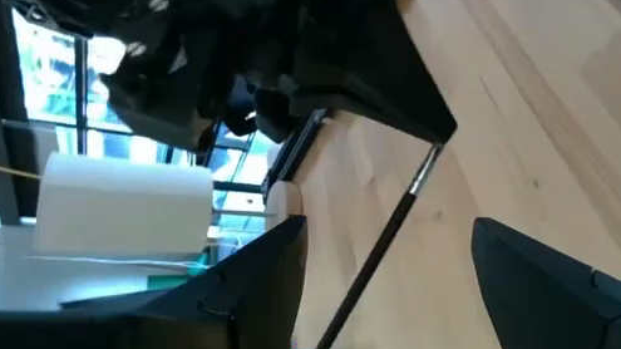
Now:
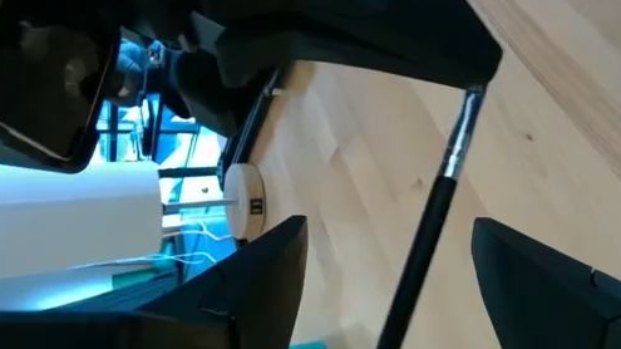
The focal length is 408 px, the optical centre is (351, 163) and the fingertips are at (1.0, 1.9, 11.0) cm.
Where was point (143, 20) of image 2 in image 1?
[253, 70]
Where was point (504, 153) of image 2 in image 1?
[514, 195]
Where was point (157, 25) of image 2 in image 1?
[261, 78]
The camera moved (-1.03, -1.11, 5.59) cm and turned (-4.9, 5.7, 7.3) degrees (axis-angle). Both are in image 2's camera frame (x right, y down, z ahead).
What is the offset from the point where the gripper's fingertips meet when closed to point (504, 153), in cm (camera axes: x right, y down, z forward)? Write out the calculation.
In image 1: (514, 195)
Lens distortion: small
Without the rotation = (514, 195) rotated by (4.9, -5.7, -7.3) degrees = (469, 142)
Disparity in x = 469 - 504 = -35 px
Pixels from centre = 469 - 351 = 118 px
Depth = (focal length * move right - pixels from centre * move ahead) / disparity = (408 * (-1.03) - 118 * 5.59) / (-35) = (-420.24 - 659.62) / (-35) = -1079.86 / (-35) = 30.9 cm
Right of the camera = (x - centre x) * depth / focal length = (504 - 351) * 30.9 / 408 = 11.6 cm
Down from the camera = (y - centre y) * depth / focal length = (153 - 163) * 30.9 / 408 = -0.8 cm
From the fingertips = (right, down, depth) - fingertips = (11.6, -0.8, 30.9) - (1.0, 1.9, 11.0) = (10.6, -2.7, 19.9) cm
Between the fingers? no
